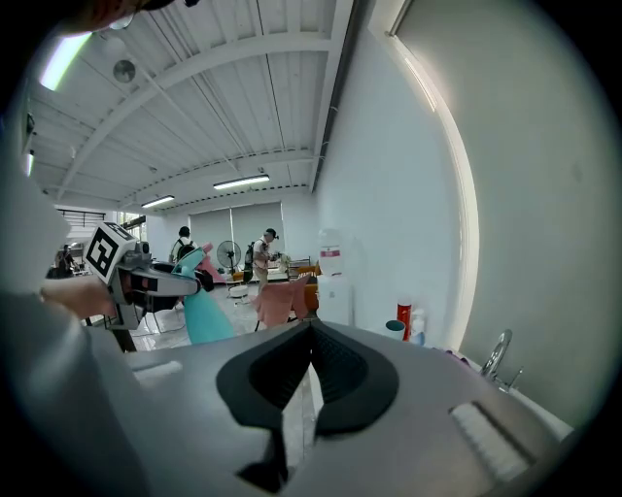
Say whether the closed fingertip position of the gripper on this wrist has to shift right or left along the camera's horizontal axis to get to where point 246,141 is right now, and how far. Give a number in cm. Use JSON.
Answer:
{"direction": "left", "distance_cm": 103.7}

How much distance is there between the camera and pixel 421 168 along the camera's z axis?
480mm

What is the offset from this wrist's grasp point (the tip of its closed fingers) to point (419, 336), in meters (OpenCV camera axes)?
(0.440, 0.302, 0.352)

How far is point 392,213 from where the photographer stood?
29.20 inches

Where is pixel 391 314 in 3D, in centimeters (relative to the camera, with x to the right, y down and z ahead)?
(48.4, 40.7, 78.4)

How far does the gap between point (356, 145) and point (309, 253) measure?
10.782 feet

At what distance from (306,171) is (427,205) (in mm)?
3376

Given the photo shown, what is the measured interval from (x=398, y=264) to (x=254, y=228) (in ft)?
13.108

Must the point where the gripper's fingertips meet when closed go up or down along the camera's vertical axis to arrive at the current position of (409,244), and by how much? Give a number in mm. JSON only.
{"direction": "up", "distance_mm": 72}

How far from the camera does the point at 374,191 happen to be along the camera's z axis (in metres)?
0.903

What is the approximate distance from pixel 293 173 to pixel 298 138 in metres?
1.300

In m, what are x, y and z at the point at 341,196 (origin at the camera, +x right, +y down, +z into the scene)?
(0.361, -0.618, 1.683)

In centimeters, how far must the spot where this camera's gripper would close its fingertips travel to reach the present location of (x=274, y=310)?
157.7

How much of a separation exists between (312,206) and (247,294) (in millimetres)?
2969

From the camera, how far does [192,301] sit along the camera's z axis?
0.190m

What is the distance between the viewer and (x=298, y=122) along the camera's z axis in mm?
1713

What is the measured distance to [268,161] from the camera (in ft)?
7.956

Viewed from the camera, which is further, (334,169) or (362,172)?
(334,169)

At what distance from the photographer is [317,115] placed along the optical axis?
5.274 ft

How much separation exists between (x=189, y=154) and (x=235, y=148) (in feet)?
2.776

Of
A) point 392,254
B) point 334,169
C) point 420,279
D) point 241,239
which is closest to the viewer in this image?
point 420,279

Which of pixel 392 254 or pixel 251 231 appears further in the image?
pixel 251 231

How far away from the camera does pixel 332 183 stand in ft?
6.722

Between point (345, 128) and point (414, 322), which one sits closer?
point (414, 322)

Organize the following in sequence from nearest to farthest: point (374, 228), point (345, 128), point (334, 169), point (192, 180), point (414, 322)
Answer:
point (414, 322), point (374, 228), point (345, 128), point (334, 169), point (192, 180)

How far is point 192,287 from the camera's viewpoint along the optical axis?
0.610ft

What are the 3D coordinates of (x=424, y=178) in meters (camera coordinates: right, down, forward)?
(0.458, -0.285, 0.477)
